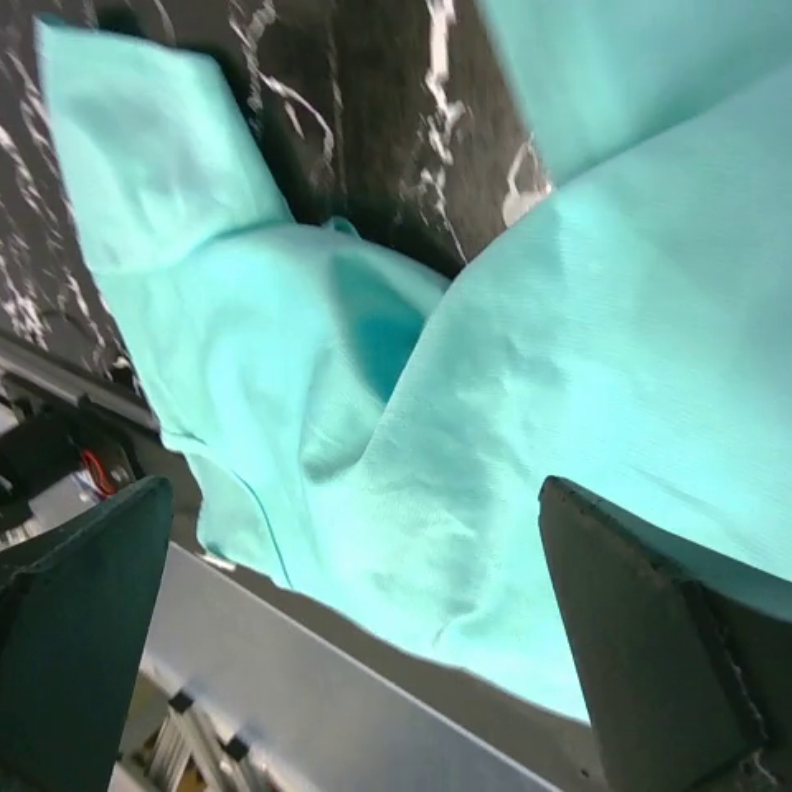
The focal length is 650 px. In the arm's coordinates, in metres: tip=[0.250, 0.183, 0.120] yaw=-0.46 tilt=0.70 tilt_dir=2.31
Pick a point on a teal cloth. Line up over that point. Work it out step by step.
Teal cloth: at (660, 342)
Where the gripper would land: (520, 338)
Error right in the image ≈ 0.038 m
Error up in the image ≈ 0.008 m
Image right, in the arm's axes = (cos(yaw), sin(yaw)) = (cos(-0.46), sin(-0.46)) = (0.896, -0.444)
Image up, in the arm's axes = (-sin(yaw), cos(yaw)) = (0.444, 0.896)
Move = error right × image right + error up × image up = 0.038 × (0.896, -0.444) + 0.008 × (0.444, 0.896) = (0.038, -0.010) m
Target = tip + move = (0.250, 0.183) + (0.038, -0.010) = (0.288, 0.173) m
Length of the move = √(0.038² + (-0.010)²) = 0.039 m
Lined up before moving (within 0.02 m)? 0.039 ≥ 0.02, so no
